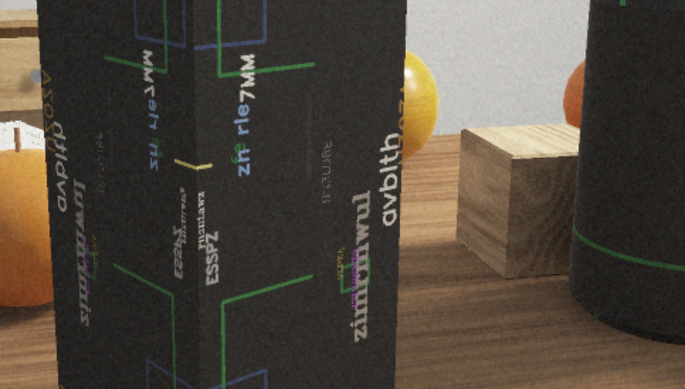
camera-nearest of pixel (436, 115) and the cube at (518, 198): the cube at (518, 198)
the cube at (518, 198) to pixel (382, 254) straight line: 7.9 inches
3D dist pixel (436, 115) to pixel (404, 388): 12.1 inches
further back: pixel (382, 254) or pixel (16, 171): pixel (16, 171)
pixel (34, 111) depth (from camera): 79.5 inches
estimated 3D distance, pixel (16, 171) to pixel (363, 85): 8.0 inches
line length pixel (368, 308) to pixel (34, 111): 73.4 inches
closest to lens, pixel (363, 85) or pixel (404, 388): pixel (363, 85)
